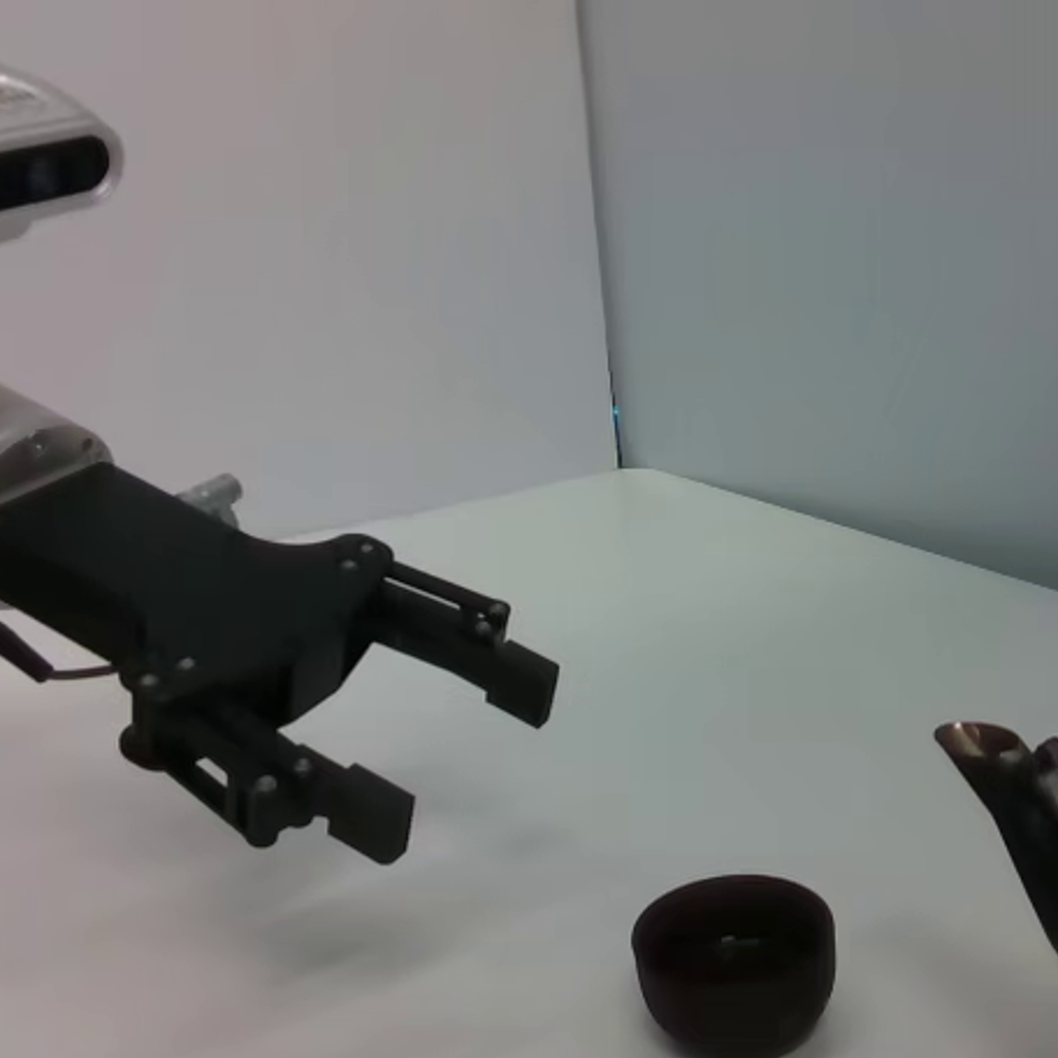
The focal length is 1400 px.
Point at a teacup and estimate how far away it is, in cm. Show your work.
Pixel: (738, 957)
Endpoints: (636, 970), (834, 970)
Apparent size = 834 − 636 = 198 px
True size ≈ 4.9 cm
Depth = focal length × true size / apparent size = 1400 × 4.9 / 198 = 34.6 cm
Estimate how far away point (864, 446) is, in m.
0.779
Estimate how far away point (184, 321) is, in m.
0.785
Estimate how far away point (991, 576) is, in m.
0.697
